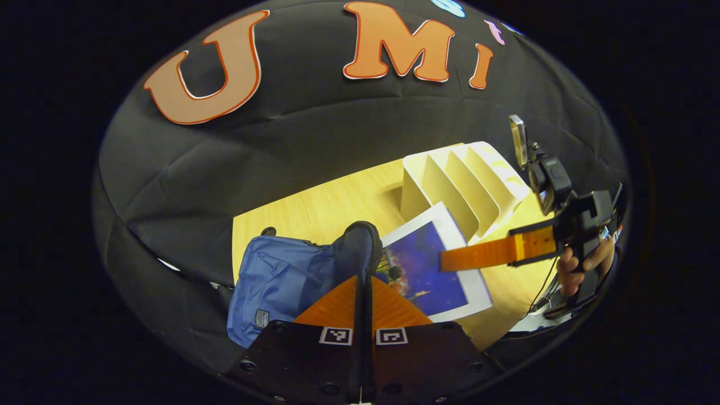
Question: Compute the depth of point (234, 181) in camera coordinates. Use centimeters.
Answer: Point (234, 181) sits about 45.6 cm away.

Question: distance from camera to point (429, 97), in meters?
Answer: Its depth is about 0.483 m.

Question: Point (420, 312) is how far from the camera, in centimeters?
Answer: 8.6 cm, roughly.

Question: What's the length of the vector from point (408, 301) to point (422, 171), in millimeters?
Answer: approx 469 mm

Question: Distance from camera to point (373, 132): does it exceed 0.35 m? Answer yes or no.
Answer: Yes.

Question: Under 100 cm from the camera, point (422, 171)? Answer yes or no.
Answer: Yes.

